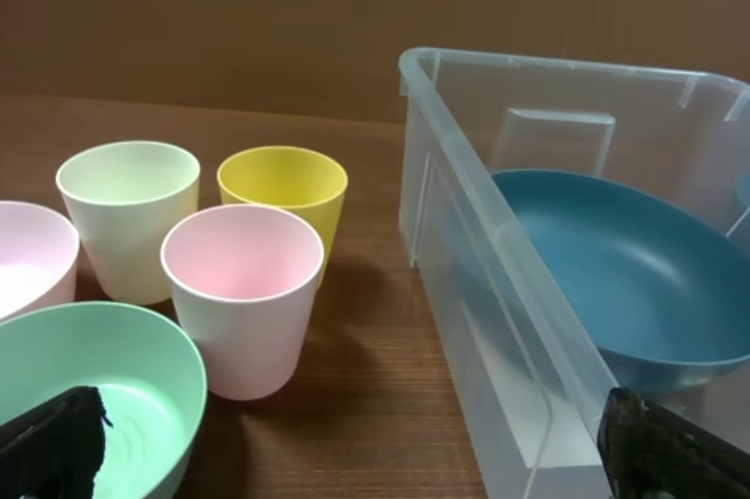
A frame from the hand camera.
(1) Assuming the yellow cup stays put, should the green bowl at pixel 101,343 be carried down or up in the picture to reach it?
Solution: up
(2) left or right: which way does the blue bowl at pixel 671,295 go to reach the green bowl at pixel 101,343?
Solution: left
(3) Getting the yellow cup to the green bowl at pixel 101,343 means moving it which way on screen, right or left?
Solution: left
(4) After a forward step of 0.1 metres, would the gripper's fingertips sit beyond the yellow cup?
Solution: Nope.
